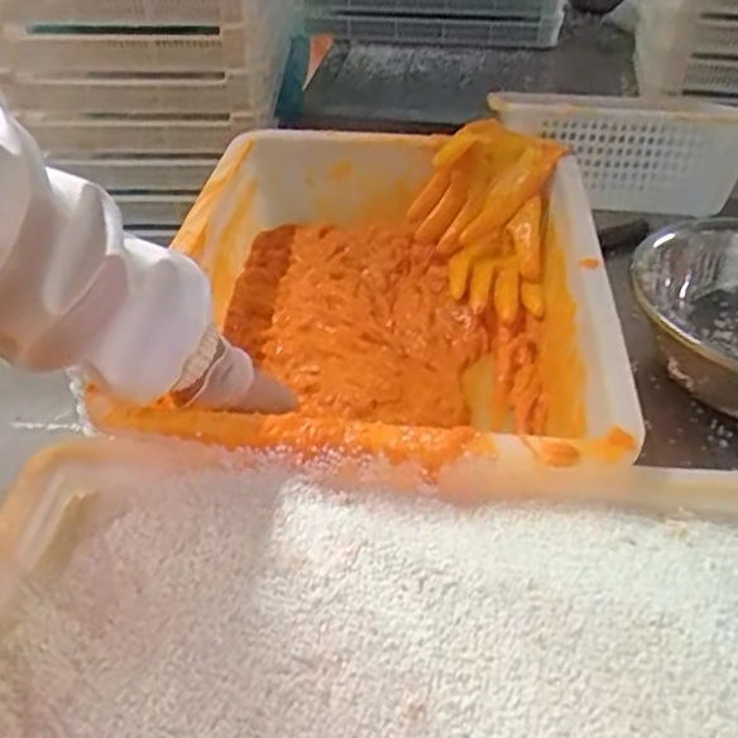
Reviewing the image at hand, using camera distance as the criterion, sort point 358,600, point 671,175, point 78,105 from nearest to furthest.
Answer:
point 358,600 → point 671,175 → point 78,105

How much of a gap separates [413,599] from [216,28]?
0.93m

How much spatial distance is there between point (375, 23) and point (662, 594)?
1.56m

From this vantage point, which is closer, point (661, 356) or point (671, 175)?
point (661, 356)

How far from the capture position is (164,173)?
118.1 cm

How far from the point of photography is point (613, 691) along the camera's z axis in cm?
37.3

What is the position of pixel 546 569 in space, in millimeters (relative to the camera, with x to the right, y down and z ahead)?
(99, 112, 430)

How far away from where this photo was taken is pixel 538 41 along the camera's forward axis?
5.460ft

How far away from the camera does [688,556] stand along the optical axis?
17.58 inches

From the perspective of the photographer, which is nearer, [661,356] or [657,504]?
[657,504]

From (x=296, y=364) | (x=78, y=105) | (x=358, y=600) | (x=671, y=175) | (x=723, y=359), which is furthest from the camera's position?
(x=78, y=105)

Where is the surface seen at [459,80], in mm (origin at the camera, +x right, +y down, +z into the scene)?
(185, -593, 1586)

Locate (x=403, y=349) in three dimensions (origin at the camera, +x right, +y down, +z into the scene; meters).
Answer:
(0.036, -0.020, 0.800)

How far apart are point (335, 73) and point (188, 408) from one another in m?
1.23

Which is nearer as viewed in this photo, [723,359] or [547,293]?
[723,359]

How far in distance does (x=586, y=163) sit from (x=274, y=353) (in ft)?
1.67

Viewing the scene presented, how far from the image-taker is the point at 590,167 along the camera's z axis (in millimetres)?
986

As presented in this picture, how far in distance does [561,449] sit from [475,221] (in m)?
0.49

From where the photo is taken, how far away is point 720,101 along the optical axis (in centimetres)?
129.7

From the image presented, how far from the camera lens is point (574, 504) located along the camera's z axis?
1.654 ft

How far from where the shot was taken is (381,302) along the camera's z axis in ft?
2.79

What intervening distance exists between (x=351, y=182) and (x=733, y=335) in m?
0.48

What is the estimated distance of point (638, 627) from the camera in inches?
15.11
